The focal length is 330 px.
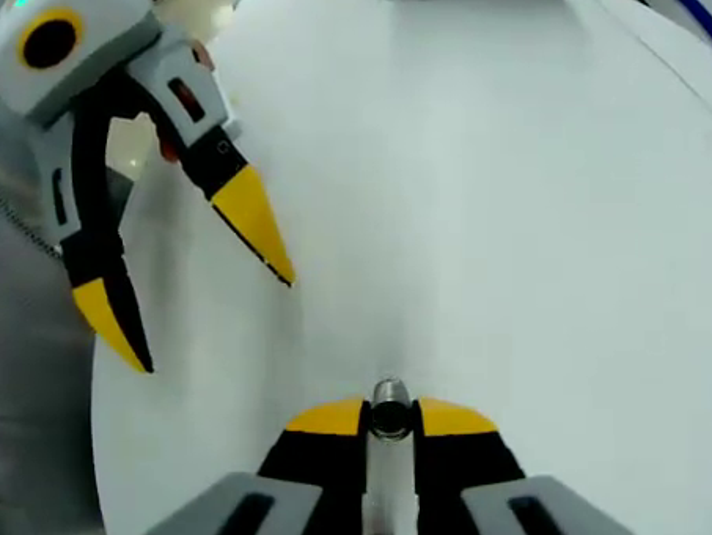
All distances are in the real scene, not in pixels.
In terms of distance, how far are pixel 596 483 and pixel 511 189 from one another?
19.8 cm

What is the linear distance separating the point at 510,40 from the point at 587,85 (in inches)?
3.26

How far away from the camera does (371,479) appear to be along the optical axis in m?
0.147

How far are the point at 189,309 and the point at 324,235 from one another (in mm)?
94

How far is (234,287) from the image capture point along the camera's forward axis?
0.182 metres

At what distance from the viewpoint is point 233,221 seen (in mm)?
126

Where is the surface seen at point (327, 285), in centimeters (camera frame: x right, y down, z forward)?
(-1.5, 1.0, 17.8)

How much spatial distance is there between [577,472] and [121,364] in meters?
0.290

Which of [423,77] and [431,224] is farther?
[423,77]

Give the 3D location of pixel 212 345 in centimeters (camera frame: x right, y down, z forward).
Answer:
(-8.2, 4.5, 17.4)

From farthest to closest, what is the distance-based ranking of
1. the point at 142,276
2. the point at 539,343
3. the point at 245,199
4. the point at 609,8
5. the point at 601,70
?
the point at 609,8
the point at 601,70
the point at 142,276
the point at 539,343
the point at 245,199

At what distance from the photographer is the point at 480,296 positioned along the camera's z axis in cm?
16.9

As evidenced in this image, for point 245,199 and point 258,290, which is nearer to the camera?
point 245,199

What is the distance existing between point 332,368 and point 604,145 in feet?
0.814

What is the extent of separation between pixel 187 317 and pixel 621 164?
12.57 inches

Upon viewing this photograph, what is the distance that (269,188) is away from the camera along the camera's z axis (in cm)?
19.8

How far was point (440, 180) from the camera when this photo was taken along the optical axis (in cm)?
18.9

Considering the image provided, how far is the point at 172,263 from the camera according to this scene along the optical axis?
19.0 cm

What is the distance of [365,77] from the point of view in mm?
219

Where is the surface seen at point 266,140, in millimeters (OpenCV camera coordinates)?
(-63, -85, 209)

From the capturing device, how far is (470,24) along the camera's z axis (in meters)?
0.234

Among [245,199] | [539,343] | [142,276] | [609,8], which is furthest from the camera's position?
[609,8]

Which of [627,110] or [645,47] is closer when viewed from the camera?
[627,110]
